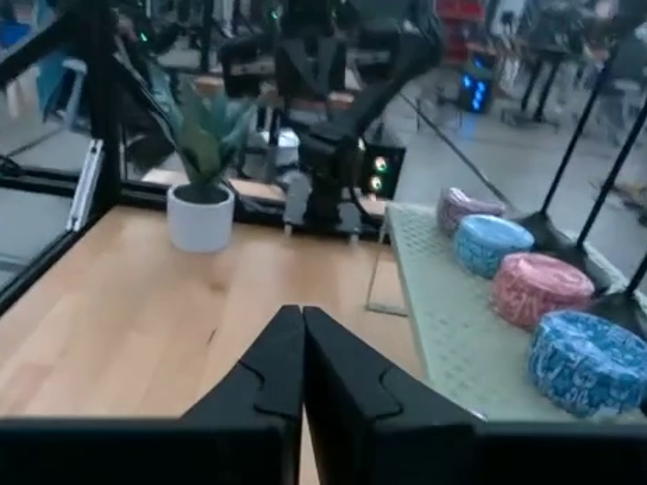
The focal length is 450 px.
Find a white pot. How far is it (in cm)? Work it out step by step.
Pixel: (200, 222)
Opposite edges: (167, 218), (231, 220)
Apparent size = sqrt((231 - 167)^2 + (220 - 218)^2) = 64 px
True size ≈ 8.9 cm
Distance = focal length * true size / apparent size = 450 * 8.9 / 64 = 62.6 cm
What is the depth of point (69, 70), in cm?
69.7
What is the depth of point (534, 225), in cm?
46.7
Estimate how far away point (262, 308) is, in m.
0.550
